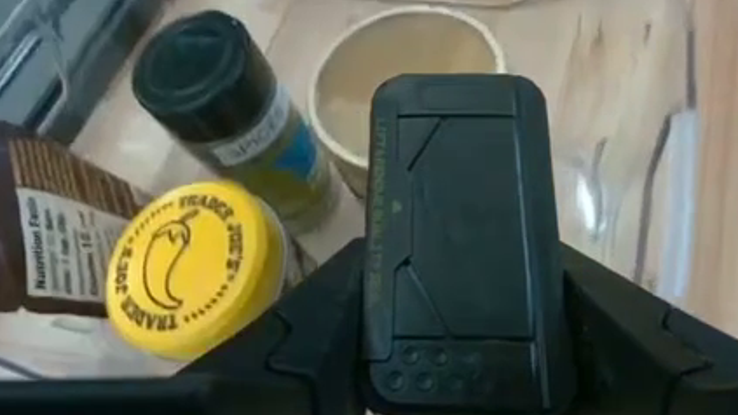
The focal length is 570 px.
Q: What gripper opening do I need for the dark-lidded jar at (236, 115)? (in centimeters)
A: 3.9 cm
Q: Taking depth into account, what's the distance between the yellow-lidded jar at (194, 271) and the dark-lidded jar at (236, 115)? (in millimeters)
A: 67 mm
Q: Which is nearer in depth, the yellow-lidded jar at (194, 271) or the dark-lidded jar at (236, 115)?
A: The yellow-lidded jar
